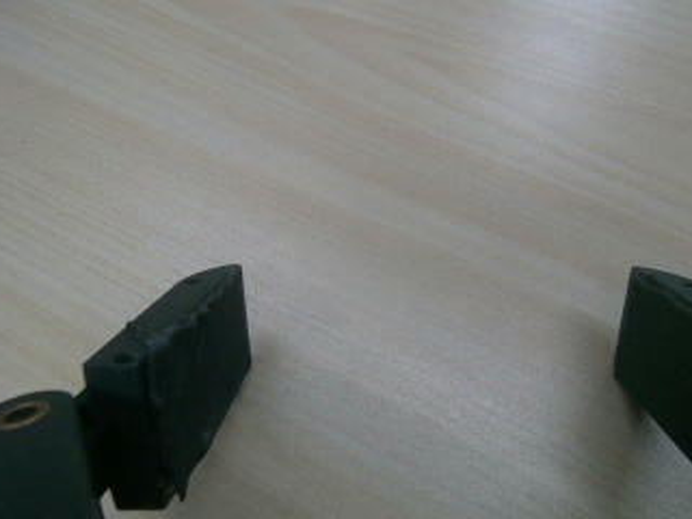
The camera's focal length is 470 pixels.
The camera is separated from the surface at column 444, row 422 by 9.7 cm.
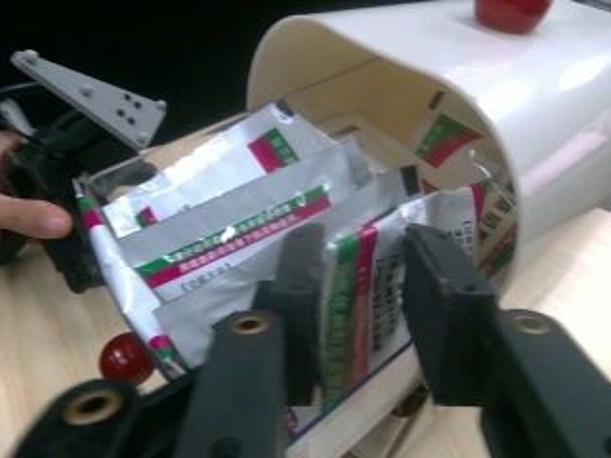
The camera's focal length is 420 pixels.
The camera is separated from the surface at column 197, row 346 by 8.5 cm.
